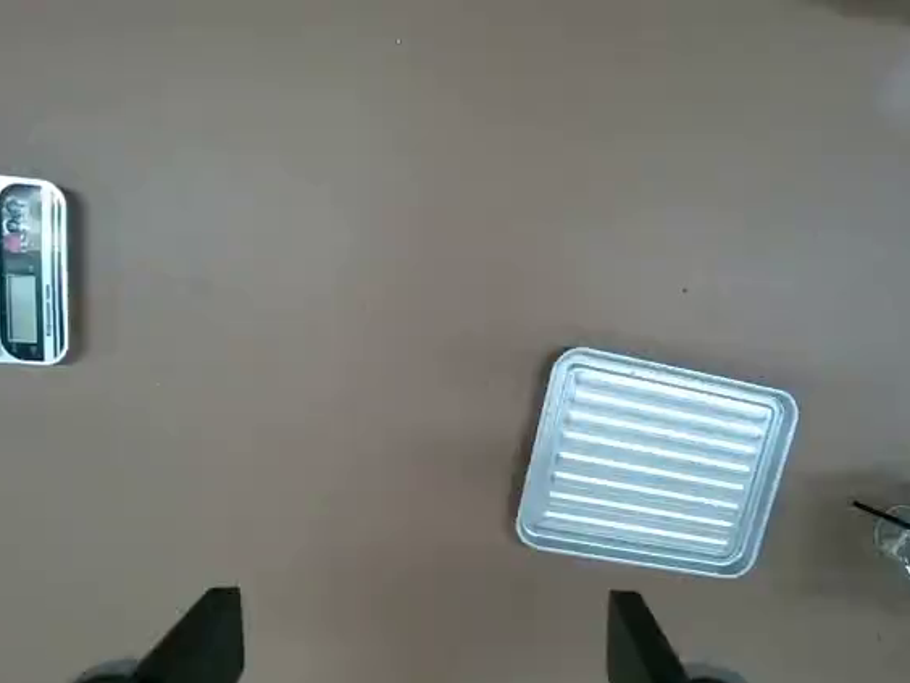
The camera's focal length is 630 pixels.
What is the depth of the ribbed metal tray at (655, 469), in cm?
63.0
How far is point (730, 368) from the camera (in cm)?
61.2
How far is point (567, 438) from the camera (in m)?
0.594
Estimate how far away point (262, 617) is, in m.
0.595
